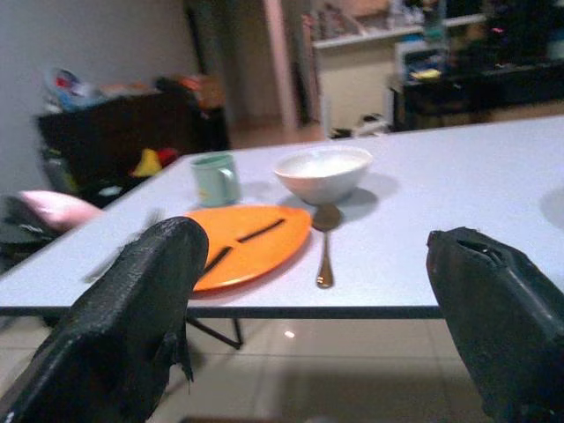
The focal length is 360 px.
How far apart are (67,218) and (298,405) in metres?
0.77

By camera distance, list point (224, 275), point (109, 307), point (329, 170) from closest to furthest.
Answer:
point (109, 307) → point (224, 275) → point (329, 170)

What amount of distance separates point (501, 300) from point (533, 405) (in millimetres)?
18

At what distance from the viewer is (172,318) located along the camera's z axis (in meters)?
0.08

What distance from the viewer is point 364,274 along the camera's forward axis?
39.0 centimetres

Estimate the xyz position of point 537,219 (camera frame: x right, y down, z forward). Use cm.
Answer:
(31.3, 0.9, 43.7)

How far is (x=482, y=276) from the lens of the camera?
0.07 meters

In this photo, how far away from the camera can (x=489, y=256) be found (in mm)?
76

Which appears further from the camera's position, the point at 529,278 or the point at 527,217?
the point at 527,217

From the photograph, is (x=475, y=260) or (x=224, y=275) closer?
(x=475, y=260)

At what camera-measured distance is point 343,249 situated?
44.1 centimetres

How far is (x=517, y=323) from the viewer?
6.5 cm

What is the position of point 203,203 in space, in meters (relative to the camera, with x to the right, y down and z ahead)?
(-0.145, -0.017, 0.641)

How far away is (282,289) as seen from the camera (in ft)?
1.25

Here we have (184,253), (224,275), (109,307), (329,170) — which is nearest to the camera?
(109,307)

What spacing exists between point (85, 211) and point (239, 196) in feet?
1.71

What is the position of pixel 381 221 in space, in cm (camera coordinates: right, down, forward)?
(13.5, 1.2, 49.5)

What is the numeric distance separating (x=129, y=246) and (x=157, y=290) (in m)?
0.01

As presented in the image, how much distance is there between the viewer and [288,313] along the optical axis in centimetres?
35.8

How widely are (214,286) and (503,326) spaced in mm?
337

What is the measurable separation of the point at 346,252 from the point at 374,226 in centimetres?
7.5

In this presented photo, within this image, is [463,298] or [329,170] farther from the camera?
[329,170]

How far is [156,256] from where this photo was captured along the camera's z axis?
2.86 inches
